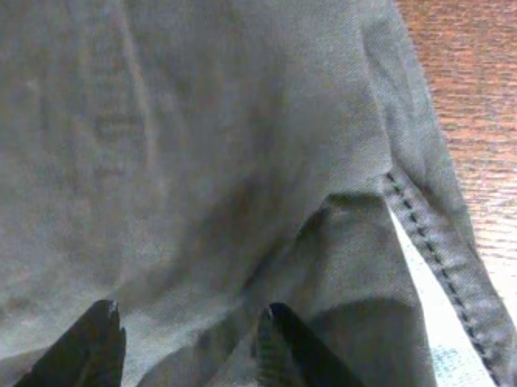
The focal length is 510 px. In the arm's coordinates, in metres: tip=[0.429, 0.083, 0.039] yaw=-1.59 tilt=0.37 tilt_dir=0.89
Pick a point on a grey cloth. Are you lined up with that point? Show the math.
Grey cloth: pixel (62, 98)
Where the gripper would land: (230, 249)
Gap right in the picture ≈ -0.047 m
Gap up in the picture ≈ 0.037 m
Picture right, in the arm's axes = (cos(yaw), sin(yaw)) = (cos(-1.59), sin(-1.59)) = (-0.019, -1.000)
Picture up, in the arm's axes = (-sin(yaw), cos(yaw)) = (1.000, -0.019)
Move = gap right * picture right + gap up * picture up = -0.047 * (-0.019, -1.000) + 0.037 * (1.000, -0.019) = (0.038, 0.046) m
Goal = tip + move = (0.429, 0.083) + (0.038, 0.046) = (0.467, 0.129) m
Distance to move = sqrt(0.038^2 + 0.046^2) = 0.060 m
Lined up (within 0.02 m)? 0.060 >= 0.02, so no
